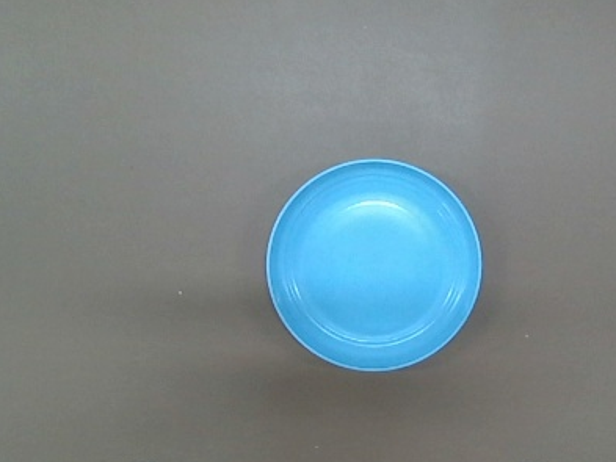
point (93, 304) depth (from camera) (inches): 24
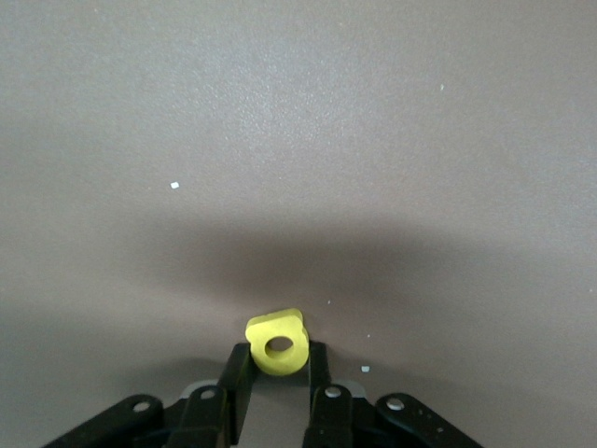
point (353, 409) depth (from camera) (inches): 4
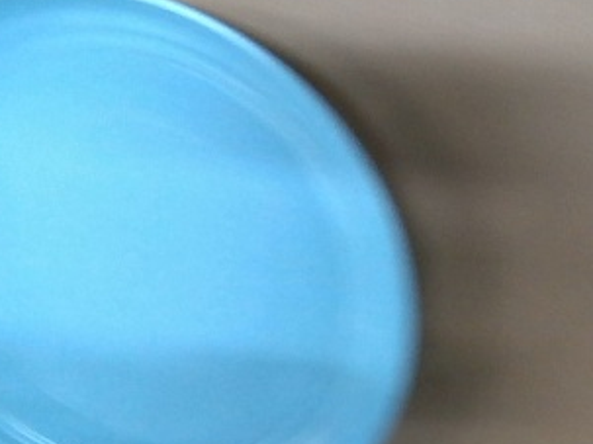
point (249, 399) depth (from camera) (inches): 11
